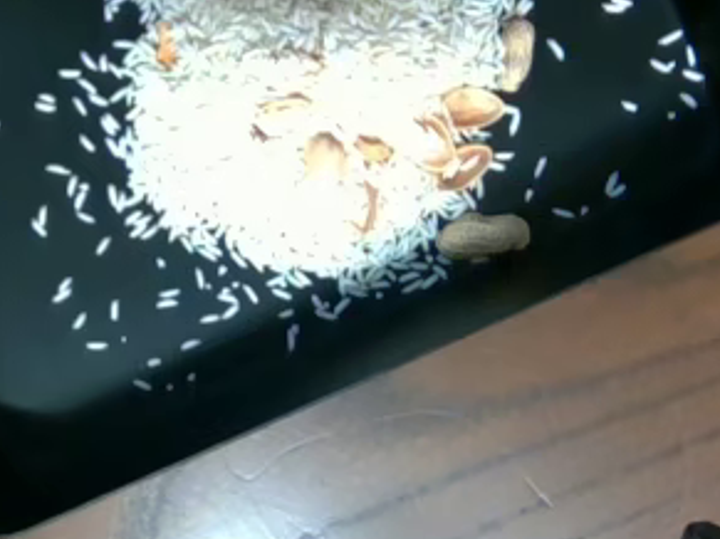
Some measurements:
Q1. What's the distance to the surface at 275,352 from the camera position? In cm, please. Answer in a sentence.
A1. The camera sees the surface at 275,352 at a depth of 25.7 cm.

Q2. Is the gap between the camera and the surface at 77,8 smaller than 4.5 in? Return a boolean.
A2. false

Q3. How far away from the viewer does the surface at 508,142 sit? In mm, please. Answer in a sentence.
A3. Measured from the camera, the surface at 508,142 is 257 mm away.

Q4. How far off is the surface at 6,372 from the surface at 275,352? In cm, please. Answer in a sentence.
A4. The straight-line distance between the surface at 275,352 and the surface at 6,372 is 9.0 cm.

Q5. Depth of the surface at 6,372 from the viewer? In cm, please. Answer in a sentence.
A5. The distance from the camera to the surface at 6,372 is 25.1 cm.

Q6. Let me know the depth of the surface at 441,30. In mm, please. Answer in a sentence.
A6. The depth of the surface at 441,30 is 249 mm.

